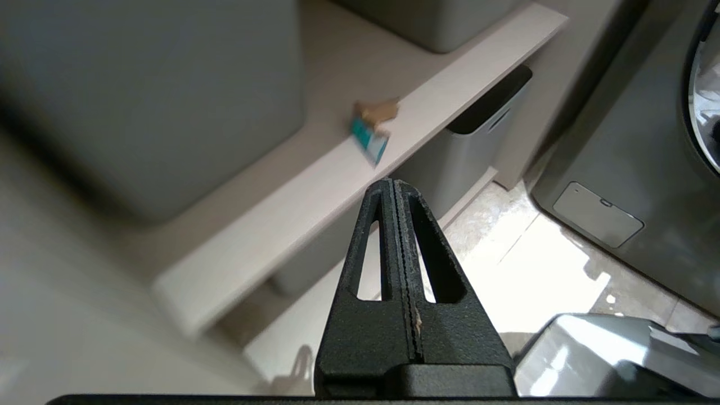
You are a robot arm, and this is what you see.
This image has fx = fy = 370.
Input: What's the distance to the spot at <45, 279> from the camera position?
1. 187 mm
2. 94 mm
Output: 1. 187 mm
Input: What distance separates the spot at <309, 349> from the camera?
1. 692 mm
2. 979 mm
3. 488 mm
4. 1387 mm
Output: 1. 692 mm
Input: Estimate how far from the lens the spot at <205, 383> is.
1. 730 mm
2. 373 mm
Output: 2. 373 mm
Input: When you look at this photo, can you tell me which of the two, the spot at <82, 284> or the spot at <26, 269>, is positioned farther away from the camera that took it?
1. the spot at <82, 284>
2. the spot at <26, 269>
Output: 1. the spot at <82, 284>
Input: which of the spot at <31, 275> and the spot at <302, 370> does the camera see from farther away
1. the spot at <302, 370>
2. the spot at <31, 275>
Output: 1. the spot at <302, 370>
Input: How far off is the spot at <82, 284> from the spot at <45, 279>?
1. 45 mm
2. 27 mm
Output: 2. 27 mm
Input: How far are the spot at <26, 269> and the spot at <31, 275> from each other?
Output: 5 mm
